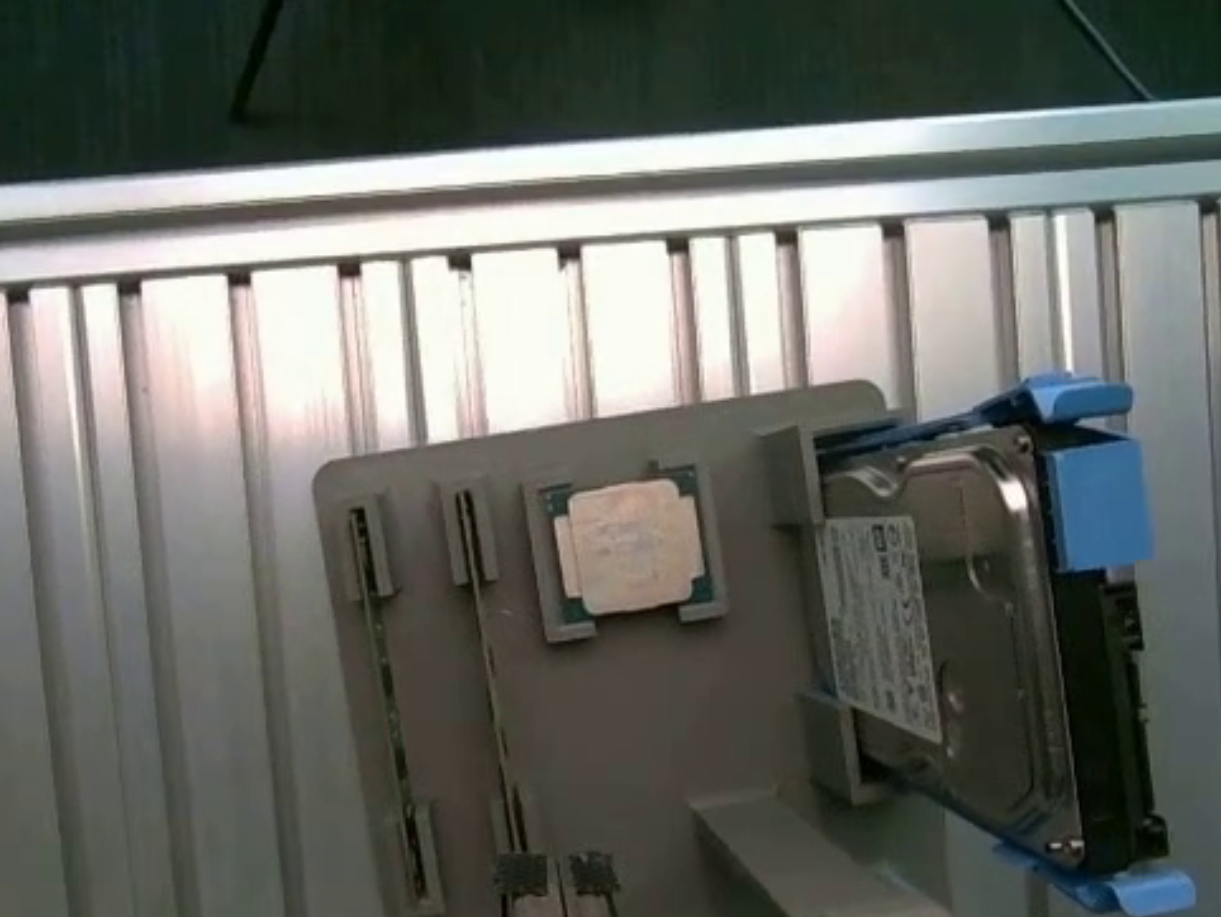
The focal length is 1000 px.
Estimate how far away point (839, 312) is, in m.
0.36
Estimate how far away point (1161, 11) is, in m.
1.20
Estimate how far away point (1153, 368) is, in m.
0.37
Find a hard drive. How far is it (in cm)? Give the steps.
Pixel: (984, 659)
Edge pixels: (959, 433), (1011, 843)
Span in the image = √((1011 - 959)² + (843 - 433)²) = 413 px
True span ≈ 10.0 cm
Depth = focal length · true span / span in the image = 1000 · 10.0 / 413 = 24.2 cm
